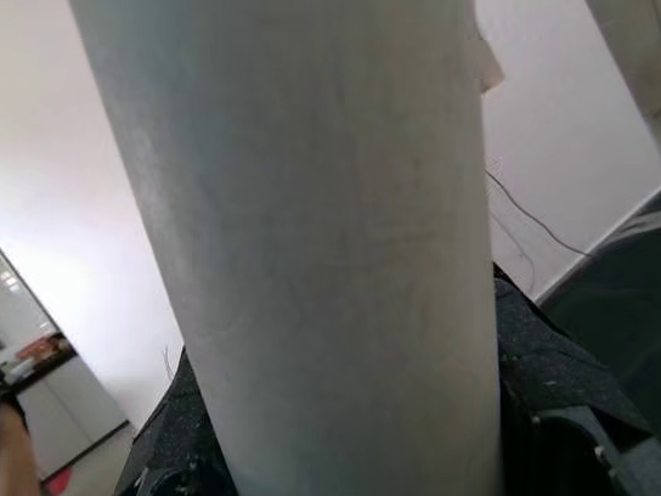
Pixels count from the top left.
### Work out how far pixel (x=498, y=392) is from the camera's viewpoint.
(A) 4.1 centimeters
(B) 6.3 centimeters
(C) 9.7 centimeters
B

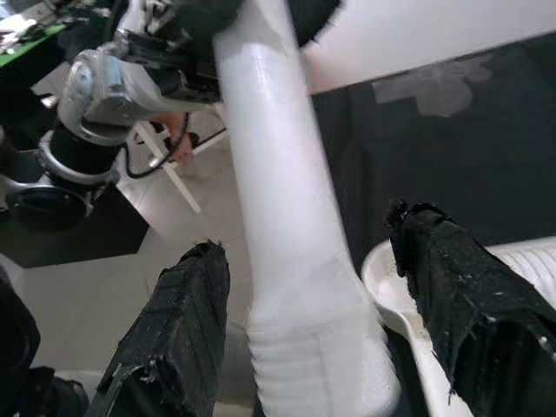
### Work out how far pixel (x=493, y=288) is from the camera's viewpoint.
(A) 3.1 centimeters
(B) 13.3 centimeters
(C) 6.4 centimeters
C

